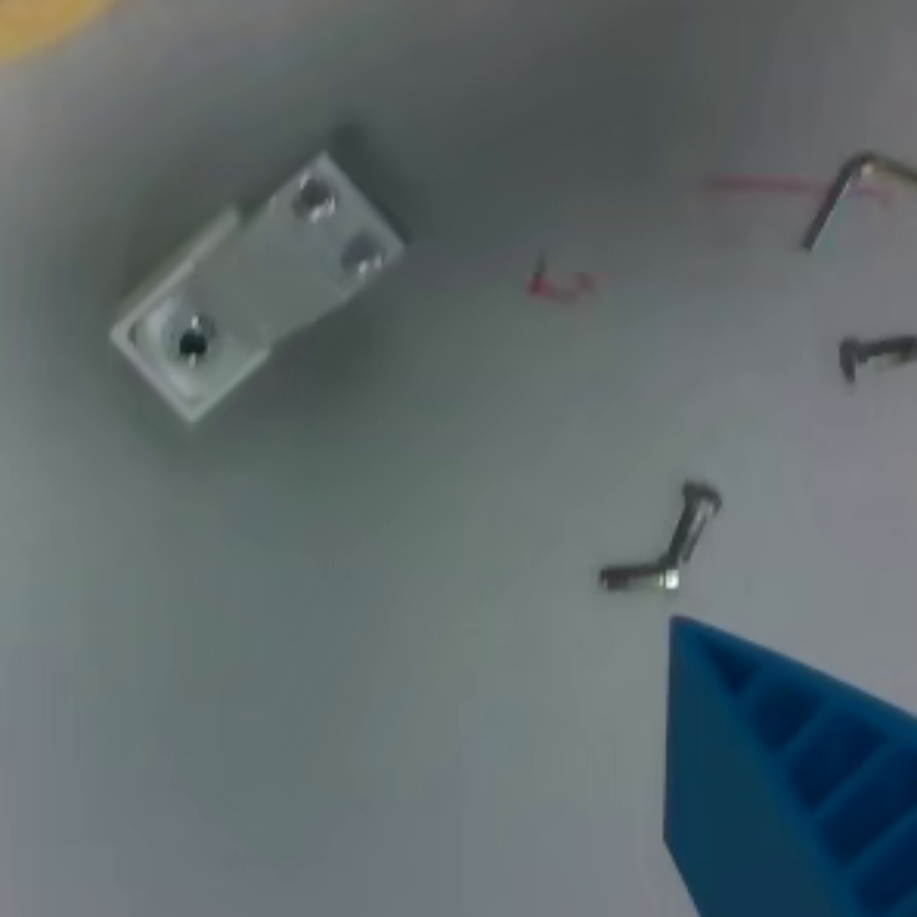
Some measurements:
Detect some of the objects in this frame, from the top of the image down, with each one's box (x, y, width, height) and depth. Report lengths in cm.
- white plastic bracket: [112, 152, 297, 272], 32.9 cm
- small metal screw: [291, 173, 47, 50], 31.5 cm
- small metal screw: [341, 232, 49, 47], 31.8 cm
- small metal screw: [173, 316, 44, 53], 33.2 cm
- small metal screw: [598, 561, 80, 31], 37.2 cm

